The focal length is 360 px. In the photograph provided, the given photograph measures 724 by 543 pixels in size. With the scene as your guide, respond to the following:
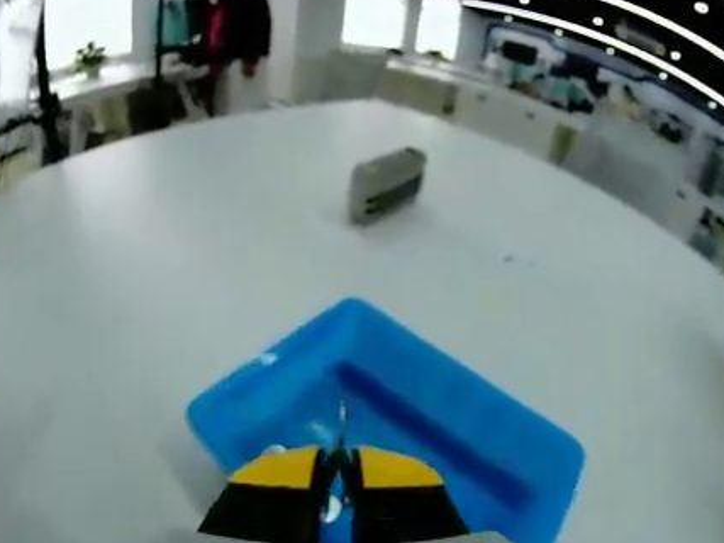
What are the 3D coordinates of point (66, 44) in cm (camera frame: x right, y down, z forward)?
(-299.2, -238.2, 219.8)

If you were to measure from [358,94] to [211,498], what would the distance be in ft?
6.027

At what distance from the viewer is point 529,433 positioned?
168 mm

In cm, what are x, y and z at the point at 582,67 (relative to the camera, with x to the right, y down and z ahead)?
(308.4, -276.2, 366.2)

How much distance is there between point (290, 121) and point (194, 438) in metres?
0.708

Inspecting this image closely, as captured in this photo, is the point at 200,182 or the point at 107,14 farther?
the point at 107,14

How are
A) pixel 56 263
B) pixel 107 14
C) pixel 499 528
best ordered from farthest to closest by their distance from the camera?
pixel 107 14
pixel 56 263
pixel 499 528

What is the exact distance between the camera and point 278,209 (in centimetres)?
40.7

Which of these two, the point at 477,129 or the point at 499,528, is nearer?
the point at 499,528

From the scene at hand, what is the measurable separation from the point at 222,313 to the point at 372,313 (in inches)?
5.02

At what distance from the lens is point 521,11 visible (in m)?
4.180

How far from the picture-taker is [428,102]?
11.266ft

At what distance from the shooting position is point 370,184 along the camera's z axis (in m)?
0.370

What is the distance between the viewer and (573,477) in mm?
137

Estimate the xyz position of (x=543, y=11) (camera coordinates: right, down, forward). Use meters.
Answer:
(2.884, -3.951, 3.922)

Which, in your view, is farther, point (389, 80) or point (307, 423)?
point (389, 80)

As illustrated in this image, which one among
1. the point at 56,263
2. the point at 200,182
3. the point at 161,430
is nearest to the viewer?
the point at 161,430

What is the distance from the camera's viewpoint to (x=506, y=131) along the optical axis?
225.7 centimetres

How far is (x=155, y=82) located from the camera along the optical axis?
1.367 metres

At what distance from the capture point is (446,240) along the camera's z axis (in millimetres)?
404

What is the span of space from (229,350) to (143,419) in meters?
0.081

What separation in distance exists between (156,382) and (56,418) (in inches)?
3.21

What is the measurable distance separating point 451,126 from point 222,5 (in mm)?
1580
